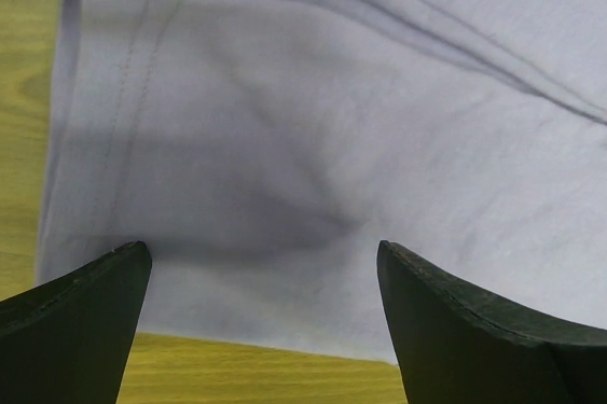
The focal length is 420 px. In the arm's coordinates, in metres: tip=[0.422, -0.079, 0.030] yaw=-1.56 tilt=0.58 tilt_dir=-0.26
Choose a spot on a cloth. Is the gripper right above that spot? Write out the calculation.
Cloth: at (274, 107)
Where the gripper would land: (257, 236)
Error right in the picture ≈ 0.008 m
Error up in the picture ≈ 0.048 m
Picture right, in the arm's axes = (cos(yaw), sin(yaw)) = (cos(-1.56), sin(-1.56)) = (0.011, -1.000)
Picture up, in the arm's axes = (-sin(yaw), cos(yaw)) = (1.000, 0.011)
Move = error right · picture right + error up · picture up = 0.008 · (0.011, -1.000) + 0.048 · (1.000, 0.011) = (0.048, -0.007) m
Goal = tip + move = (0.422, -0.079) + (0.048, -0.007) = (0.470, -0.086) m
Distance to move = √(0.048² + (-0.007)²) = 0.049 m
Lined up (within 0.02 m)? 0.049 ≥ 0.02, so no
